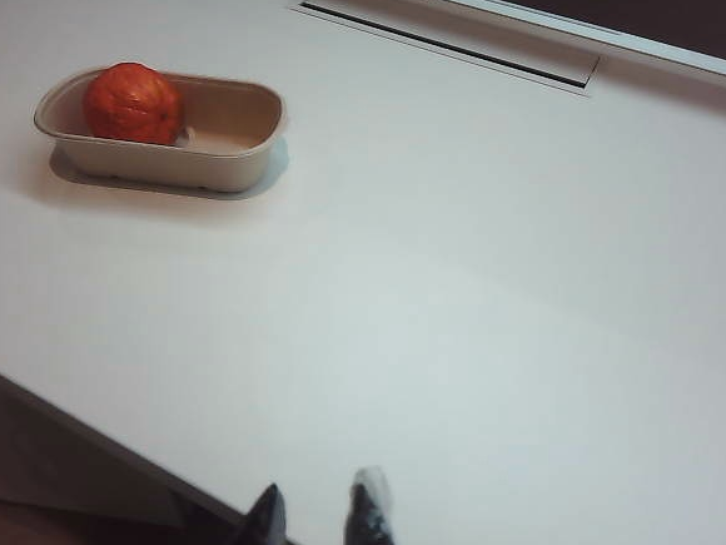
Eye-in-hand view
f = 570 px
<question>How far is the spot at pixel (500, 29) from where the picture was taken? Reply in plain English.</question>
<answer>The depth is 73.6 centimetres.</answer>
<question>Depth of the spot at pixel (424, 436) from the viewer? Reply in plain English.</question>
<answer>Around 32.9 centimetres.</answer>
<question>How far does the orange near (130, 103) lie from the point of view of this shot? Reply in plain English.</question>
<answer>Depth: 43.6 centimetres.</answer>
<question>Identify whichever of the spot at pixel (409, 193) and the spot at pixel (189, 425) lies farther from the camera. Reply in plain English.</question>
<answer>It's the spot at pixel (409, 193).</answer>
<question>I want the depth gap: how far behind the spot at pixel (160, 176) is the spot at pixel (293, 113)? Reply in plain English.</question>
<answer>Depth difference is 11.0 centimetres.</answer>
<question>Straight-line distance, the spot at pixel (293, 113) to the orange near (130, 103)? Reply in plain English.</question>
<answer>It comes to 16.7 centimetres.</answer>
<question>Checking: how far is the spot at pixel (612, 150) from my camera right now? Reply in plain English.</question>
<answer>Roughly 55.5 centimetres from the viewpoint.</answer>
